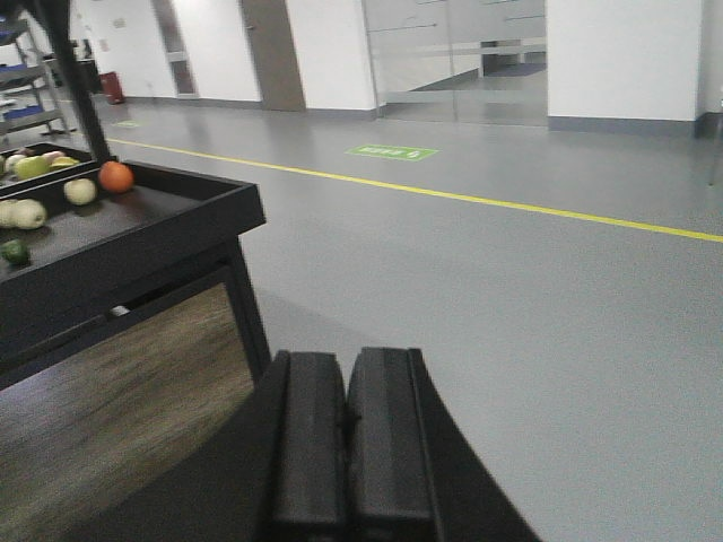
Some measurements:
1. camera to the point at column 574, row 395 distance pls
A: 2.21 metres B: 1.53 metres
B
2. camera to the point at column 415, row 323 distance pls
A: 0.43 metres B: 0.20 metres C: 1.98 metres D: 0.93 metres
C
3. camera to the point at column 669, row 225 distance pls
A: 4.85 metres B: 2.40 metres
B
4. camera to the point at column 60, row 177 distance pls
A: 12.23 metres B: 1.73 metres C: 6.37 metres D: 3.32 metres
B
5. camera to the point at column 243, row 421 distance pls
A: 0.09 metres B: 0.30 metres C: 0.55 metres D: 0.17 metres
A
